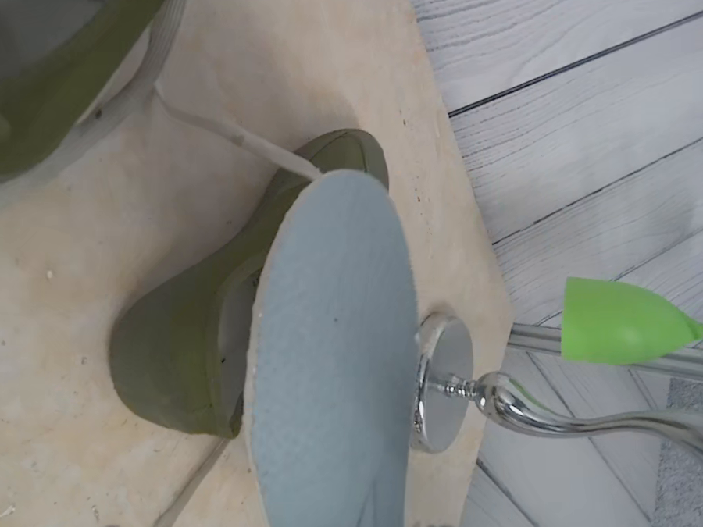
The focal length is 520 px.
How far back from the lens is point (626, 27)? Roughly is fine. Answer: 49 cm
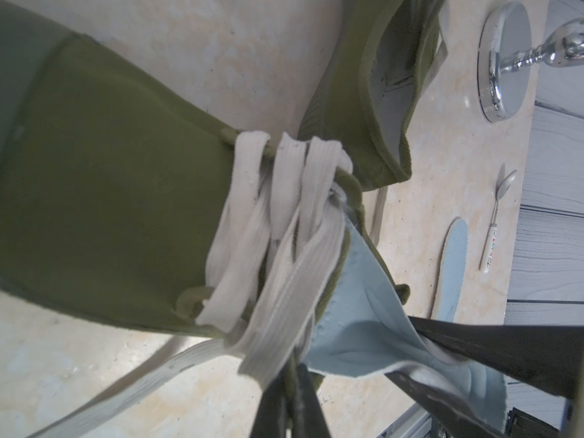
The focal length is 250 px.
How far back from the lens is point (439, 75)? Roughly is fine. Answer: 31 cm
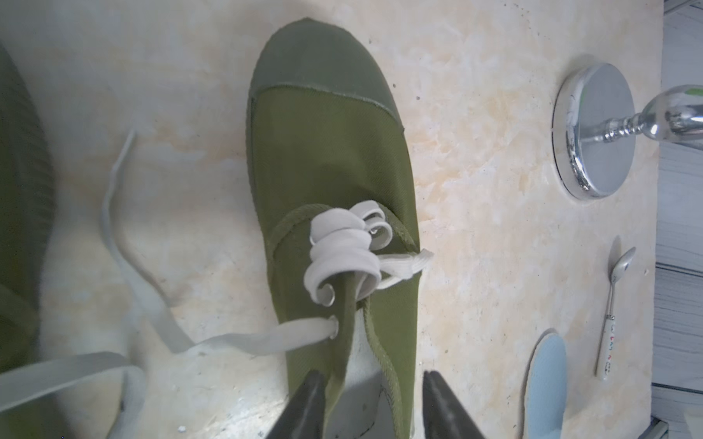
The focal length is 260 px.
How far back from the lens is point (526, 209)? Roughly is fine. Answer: 27 cm
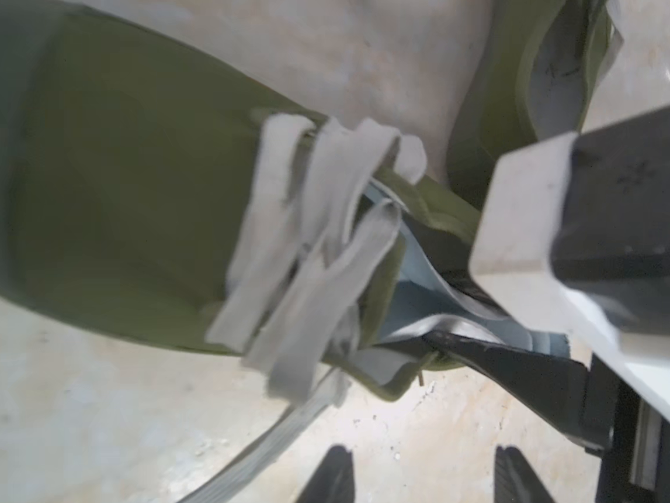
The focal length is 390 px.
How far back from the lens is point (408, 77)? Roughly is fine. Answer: 22 cm
